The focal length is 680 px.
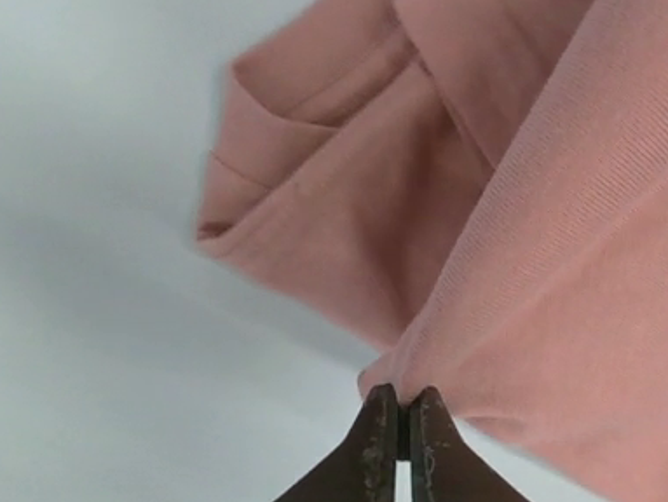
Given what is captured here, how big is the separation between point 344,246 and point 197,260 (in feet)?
0.151

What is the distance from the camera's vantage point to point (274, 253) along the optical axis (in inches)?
7.77

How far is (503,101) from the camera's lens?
189mm

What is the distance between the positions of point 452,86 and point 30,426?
0.557 feet

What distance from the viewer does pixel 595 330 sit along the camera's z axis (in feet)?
0.619

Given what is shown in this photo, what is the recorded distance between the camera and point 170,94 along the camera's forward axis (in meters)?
0.200

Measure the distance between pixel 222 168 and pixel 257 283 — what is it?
3.5cm

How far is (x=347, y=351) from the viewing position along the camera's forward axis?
0.688 ft

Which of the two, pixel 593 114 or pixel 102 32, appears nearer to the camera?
pixel 593 114

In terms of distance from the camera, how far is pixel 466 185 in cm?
19.7

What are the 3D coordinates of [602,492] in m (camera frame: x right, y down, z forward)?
(0.090, 0.080, 0.211)

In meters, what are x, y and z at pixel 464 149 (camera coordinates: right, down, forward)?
(0.038, -0.029, 0.195)

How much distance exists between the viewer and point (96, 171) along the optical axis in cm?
20.6

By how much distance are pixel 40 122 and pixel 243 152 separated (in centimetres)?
5.8

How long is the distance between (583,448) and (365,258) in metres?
0.093

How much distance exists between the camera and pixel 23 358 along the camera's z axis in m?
0.221

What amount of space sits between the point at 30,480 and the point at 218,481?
63 millimetres

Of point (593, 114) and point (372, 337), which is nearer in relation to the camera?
point (593, 114)

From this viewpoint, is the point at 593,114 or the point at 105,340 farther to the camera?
the point at 105,340

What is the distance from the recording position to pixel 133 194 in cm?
20.7

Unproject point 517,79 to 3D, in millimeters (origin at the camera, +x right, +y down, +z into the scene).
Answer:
(51, -48, 188)
